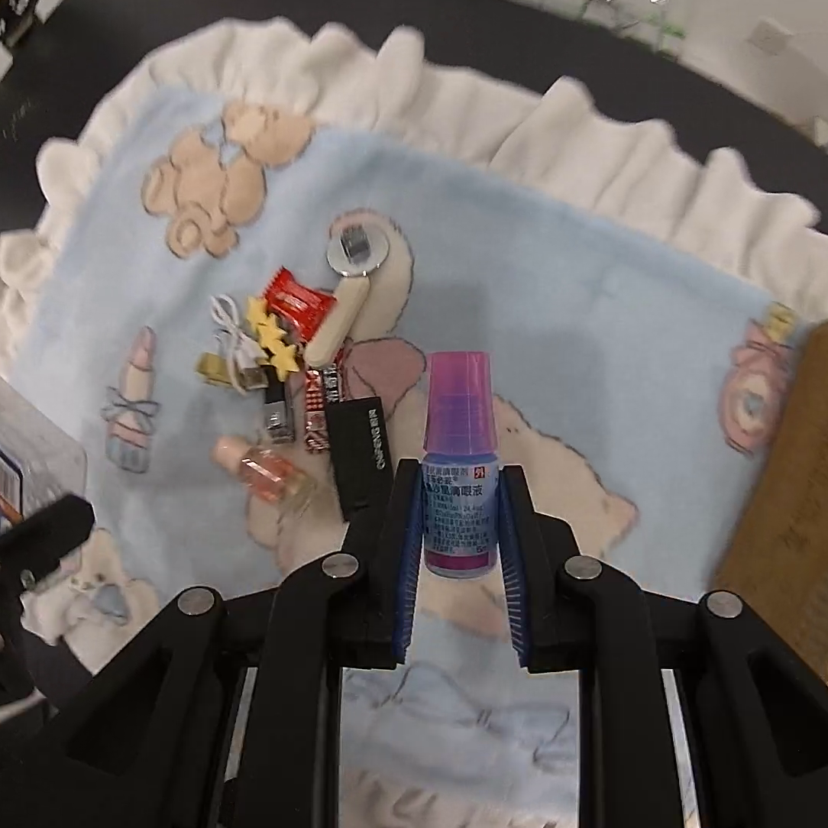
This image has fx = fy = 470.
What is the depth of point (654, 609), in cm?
6.6
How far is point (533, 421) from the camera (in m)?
0.26
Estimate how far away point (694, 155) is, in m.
0.29
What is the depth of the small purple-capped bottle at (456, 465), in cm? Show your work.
Real size ≈ 1.9 cm
Edge pixels: (422, 465), (497, 465)
Size in the image = 497 − 422 = 75 px
Depth = focal length × real size ÷ size in the image = 470 × 1.9 ÷ 75 = 11.9 cm
